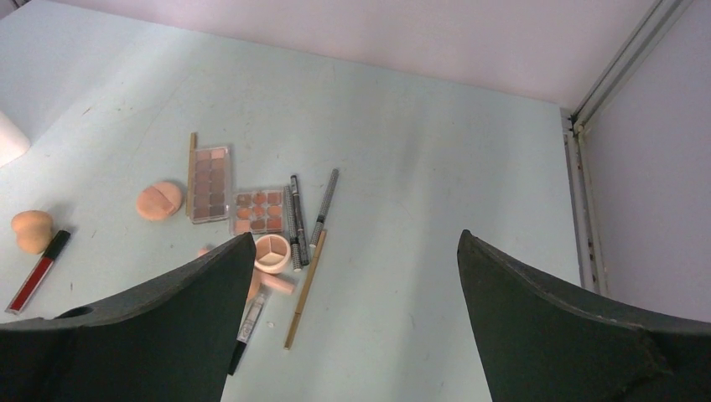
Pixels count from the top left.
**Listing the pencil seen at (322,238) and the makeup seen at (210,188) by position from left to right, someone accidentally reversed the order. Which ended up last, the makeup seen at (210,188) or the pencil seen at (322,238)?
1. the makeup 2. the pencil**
1. the makeup

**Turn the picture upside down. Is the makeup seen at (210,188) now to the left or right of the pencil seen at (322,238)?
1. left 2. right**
2. right

